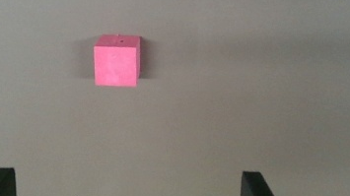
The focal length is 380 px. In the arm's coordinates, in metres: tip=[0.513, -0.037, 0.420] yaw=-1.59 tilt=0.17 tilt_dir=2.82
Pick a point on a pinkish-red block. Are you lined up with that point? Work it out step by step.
Pinkish-red block: pixel (117, 61)
Spot straight below the gripper: (160, 18)
Error right in the picture ≈ -0.061 m
Error up in the picture ≈ -0.050 m
Picture right, in the arm's axes = (cos(yaw), sin(yaw)) = (cos(-1.59), sin(-1.59)) = (-0.019, -1.000)
Picture up, in the arm's axes = (-sin(yaw), cos(yaw)) = (1.000, -0.019)
Move = error right * picture right + error up * picture up = -0.061 * (-0.019, -1.000) + (-0.050) * (1.000, -0.019) = (-0.049, 0.062) m
Target = tip + move = (0.513, -0.037) + (-0.049, 0.062) = (0.464, 0.025) m
Length of the move = sqrt((-0.049)^2 + 0.062^2) = 0.079 m
Lined up (within 0.02 m)? 0.079 >= 0.02, so no
